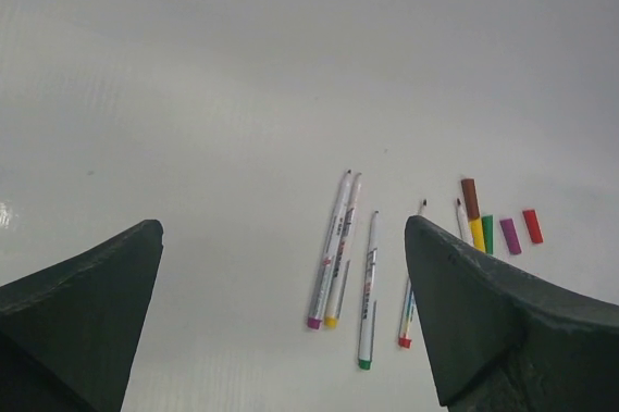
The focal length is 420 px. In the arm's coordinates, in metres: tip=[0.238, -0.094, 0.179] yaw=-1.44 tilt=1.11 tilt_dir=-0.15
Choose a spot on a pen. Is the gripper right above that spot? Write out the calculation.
Pen: at (318, 303)
Spot straight below the gripper: (173, 234)
Gap right in the image ≈ 0.114 m
Gap up in the image ≈ -0.051 m
Image right, in the arm's axes = (cos(yaw), sin(yaw)) = (cos(-1.44), sin(-1.44)) = (0.130, -0.991)
Image up, in the arm's axes = (-sin(yaw), cos(yaw)) = (0.991, 0.130)
Move = gap right · image right + gap up · image up = 0.114 · (0.130, -0.991) + (-0.051) · (0.991, 0.130) = (-0.036, -0.120) m
Target = tip + move = (0.238, -0.094) + (-0.036, -0.120) = (0.202, -0.214) m
Length of the move = √((-0.036)² + (-0.120)²) = 0.125 m
Lined up (within 0.02 m)? 0.125 ≥ 0.02, so no
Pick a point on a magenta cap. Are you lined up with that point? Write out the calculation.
Magenta cap: at (507, 224)
Spot straight below the gripper: (173, 234)
Gap right in the image ≈ 0.355 m
Gap up in the image ≈ 0.014 m
Image right, in the arm's axes = (cos(yaw), sin(yaw)) = (cos(-1.44), sin(-1.44)) = (0.130, -0.991)
Image up, in the arm's axes = (-sin(yaw), cos(yaw)) = (0.991, 0.130)
Move = gap right · image right + gap up · image up = 0.355 · (0.130, -0.991) + 0.014 · (0.991, 0.130) = (0.060, -0.350) m
Target = tip + move = (0.238, -0.094) + (0.060, -0.350) = (0.298, -0.444) m
Length of the move = √(0.060² + (-0.350)²) = 0.355 m
Lined up (within 0.02 m)? 0.355 ≥ 0.02, so no
